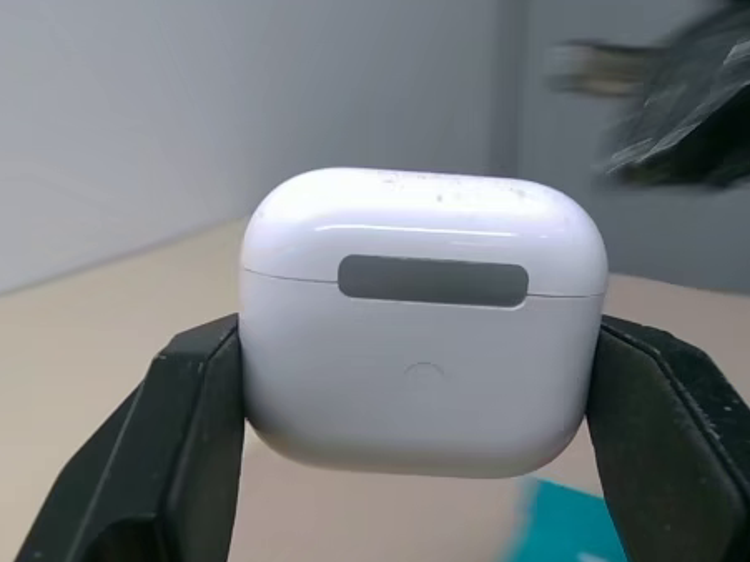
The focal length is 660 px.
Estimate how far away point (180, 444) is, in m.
0.065
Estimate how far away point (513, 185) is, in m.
0.088
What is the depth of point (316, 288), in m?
0.084
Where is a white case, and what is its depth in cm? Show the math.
Location: (404, 351)
Edge pixels: (241, 312), (596, 334)
Apparent span = sqrt((596 - 241)**2 + (334 - 312)**2) = 356 px
Physical span ~ 4.7 cm
Depth = focal length * physical span / apparent span = 660 * 4.7 / 356 = 8.7 cm
